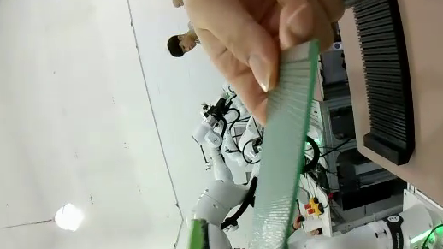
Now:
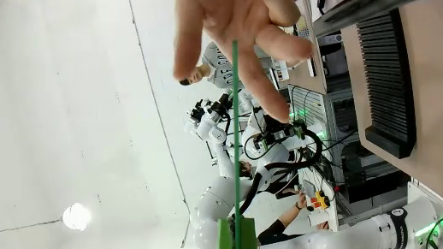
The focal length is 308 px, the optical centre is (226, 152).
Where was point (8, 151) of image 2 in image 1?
[2, 149]
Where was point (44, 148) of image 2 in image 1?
[39, 148]
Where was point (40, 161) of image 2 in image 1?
[34, 160]
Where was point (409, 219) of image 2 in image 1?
[404, 226]
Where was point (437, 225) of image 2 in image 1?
[432, 232]
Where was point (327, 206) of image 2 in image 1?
[321, 213]
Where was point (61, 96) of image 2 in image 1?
[57, 96]
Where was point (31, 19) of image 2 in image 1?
[29, 17]
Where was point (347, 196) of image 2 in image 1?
[341, 203]
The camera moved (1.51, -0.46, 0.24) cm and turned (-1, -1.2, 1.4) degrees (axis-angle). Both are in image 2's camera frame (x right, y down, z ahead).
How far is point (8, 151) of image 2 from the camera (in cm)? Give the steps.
Same point in image 1: (2, 149)
Lens distortion: too large to triangulate
Depth ≈ 503.4 cm
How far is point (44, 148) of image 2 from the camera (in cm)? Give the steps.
Same point in image 1: (39, 148)
Lens distortion: too large to triangulate
Depth ≈ 527.3 cm
